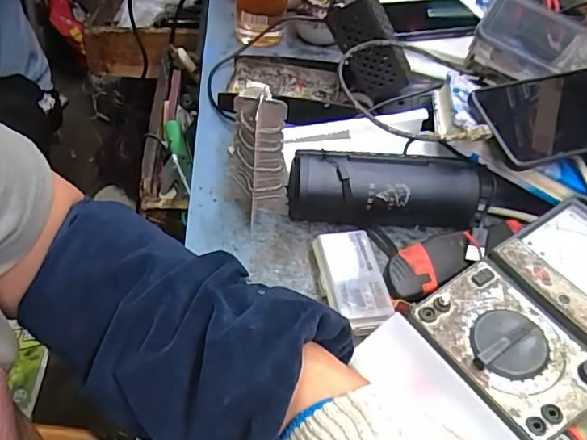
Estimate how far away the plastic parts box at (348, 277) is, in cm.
38.7
